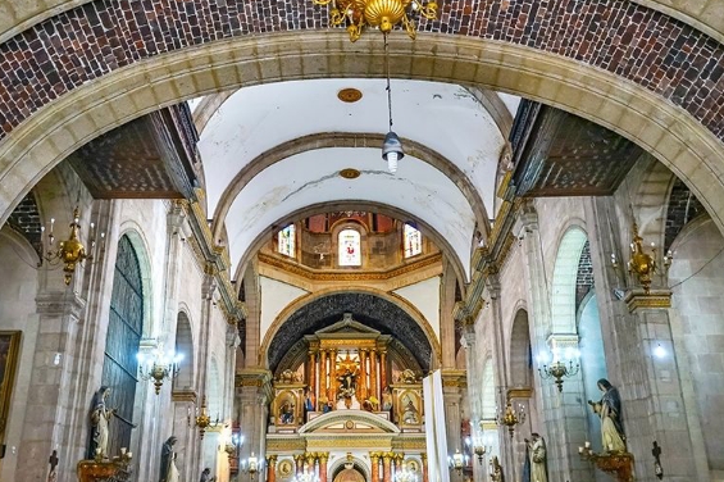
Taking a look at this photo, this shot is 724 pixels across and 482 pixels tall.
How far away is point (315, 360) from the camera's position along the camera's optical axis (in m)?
34.5

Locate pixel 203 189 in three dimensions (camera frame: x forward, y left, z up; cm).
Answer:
(1797, 381, 124)

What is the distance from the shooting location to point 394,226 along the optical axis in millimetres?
32208

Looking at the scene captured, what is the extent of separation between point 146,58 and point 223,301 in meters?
13.3

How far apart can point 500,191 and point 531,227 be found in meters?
1.51

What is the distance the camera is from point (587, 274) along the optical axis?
14.3 m

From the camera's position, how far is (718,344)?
11530mm

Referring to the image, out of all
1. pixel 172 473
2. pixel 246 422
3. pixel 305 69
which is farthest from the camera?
pixel 246 422

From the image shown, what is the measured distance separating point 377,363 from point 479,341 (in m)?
13.7

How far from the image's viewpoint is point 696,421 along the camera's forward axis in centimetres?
1108

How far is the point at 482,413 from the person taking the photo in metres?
20.9

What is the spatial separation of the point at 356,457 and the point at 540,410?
63.7 feet

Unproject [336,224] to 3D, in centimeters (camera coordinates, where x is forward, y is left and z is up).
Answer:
(3271, 112, 70)

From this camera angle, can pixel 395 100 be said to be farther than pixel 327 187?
No

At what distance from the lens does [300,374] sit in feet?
116

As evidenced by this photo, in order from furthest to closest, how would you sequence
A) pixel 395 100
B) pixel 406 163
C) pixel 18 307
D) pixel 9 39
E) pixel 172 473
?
pixel 406 163 → pixel 395 100 → pixel 172 473 → pixel 18 307 → pixel 9 39

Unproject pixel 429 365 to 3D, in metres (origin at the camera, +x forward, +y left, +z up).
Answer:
(33.48, -3.03, -5.57)

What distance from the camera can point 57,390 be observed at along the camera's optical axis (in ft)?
32.0

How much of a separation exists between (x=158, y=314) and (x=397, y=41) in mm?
8164

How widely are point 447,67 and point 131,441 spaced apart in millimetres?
8594

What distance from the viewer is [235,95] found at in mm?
15729

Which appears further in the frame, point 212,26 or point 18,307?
point 18,307

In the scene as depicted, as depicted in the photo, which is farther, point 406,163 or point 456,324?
point 456,324
